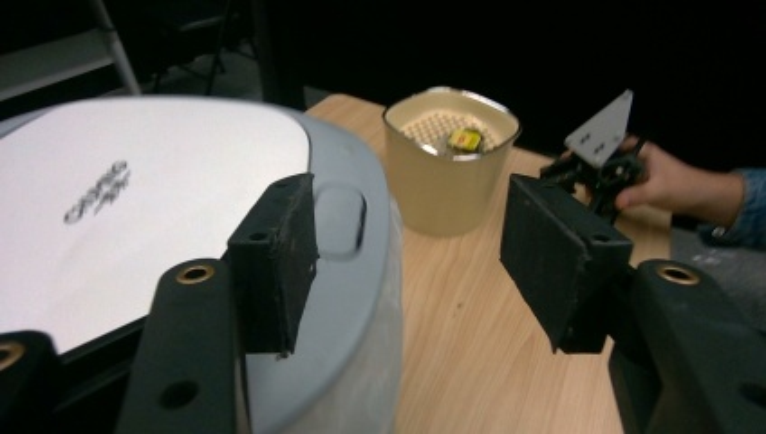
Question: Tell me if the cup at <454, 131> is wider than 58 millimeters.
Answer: yep

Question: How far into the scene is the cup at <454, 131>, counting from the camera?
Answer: Maybe 46.4 centimeters.

